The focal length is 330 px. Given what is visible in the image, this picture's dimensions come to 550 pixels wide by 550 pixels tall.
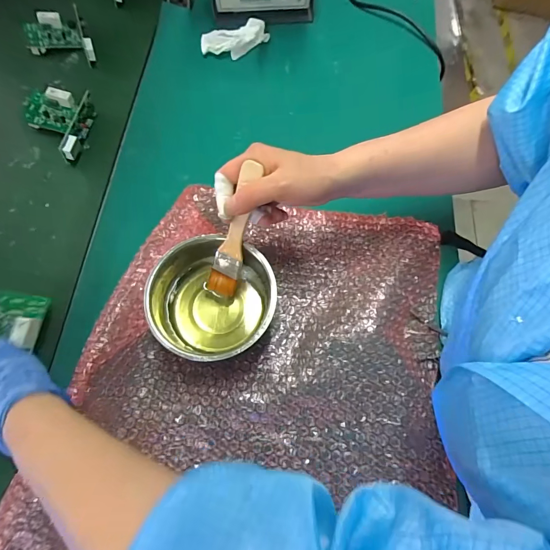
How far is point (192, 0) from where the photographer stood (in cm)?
54.4

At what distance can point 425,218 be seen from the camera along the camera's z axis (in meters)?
0.414

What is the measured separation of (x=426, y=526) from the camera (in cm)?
14.3

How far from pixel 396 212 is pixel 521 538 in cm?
35.2

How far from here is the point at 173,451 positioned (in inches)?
12.79

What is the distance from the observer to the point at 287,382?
34.2 cm

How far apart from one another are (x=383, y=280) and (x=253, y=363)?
17.5 cm

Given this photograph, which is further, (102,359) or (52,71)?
(52,71)

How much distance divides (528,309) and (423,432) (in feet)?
0.664

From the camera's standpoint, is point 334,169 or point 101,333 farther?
point 101,333

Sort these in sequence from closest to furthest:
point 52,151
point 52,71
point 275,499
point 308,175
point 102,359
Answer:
point 275,499
point 308,175
point 102,359
point 52,151
point 52,71

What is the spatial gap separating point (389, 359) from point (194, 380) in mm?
208

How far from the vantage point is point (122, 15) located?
55.7 centimetres

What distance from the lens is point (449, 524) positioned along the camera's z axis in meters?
0.134

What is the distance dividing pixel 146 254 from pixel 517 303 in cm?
34.6

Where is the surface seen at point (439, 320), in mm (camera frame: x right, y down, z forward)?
(188, 52, 373)

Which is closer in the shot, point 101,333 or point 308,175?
point 308,175

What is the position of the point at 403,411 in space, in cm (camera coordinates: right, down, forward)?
(13.2, 14.0, 33.5)

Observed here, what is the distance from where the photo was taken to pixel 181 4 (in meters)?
0.549

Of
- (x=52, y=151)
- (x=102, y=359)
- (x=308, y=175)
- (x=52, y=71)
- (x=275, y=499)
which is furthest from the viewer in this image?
(x=52, y=71)

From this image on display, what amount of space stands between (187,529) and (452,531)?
11.3 cm

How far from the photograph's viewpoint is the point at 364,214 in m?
0.421

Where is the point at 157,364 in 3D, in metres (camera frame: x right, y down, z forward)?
(-0.128, 0.097, 0.356)
